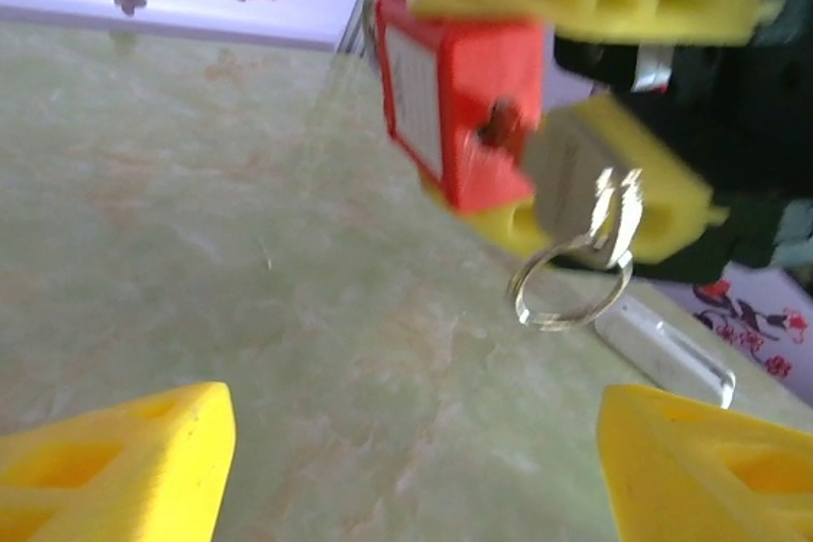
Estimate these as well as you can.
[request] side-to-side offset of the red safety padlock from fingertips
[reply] 0.6 cm to the right.
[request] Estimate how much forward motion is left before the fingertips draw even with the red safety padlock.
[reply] 3.4 cm.
